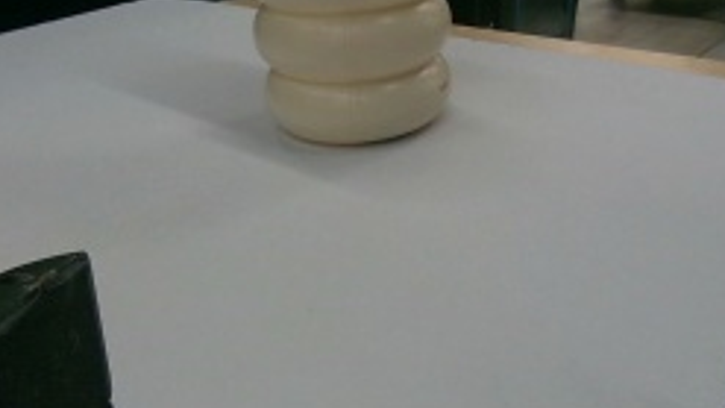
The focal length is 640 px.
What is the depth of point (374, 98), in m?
0.316
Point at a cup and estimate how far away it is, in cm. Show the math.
Location: (353, 36)
Opposite edges: (256, 39), (444, 39)
Span in the image = 444 - 256 = 188 px
True span: about 9.4 cm
Depth = focal length * true span / span in the image = 640 * 9.4 / 188 = 32.0 cm
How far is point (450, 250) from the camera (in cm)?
24.8
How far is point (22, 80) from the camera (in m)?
0.467
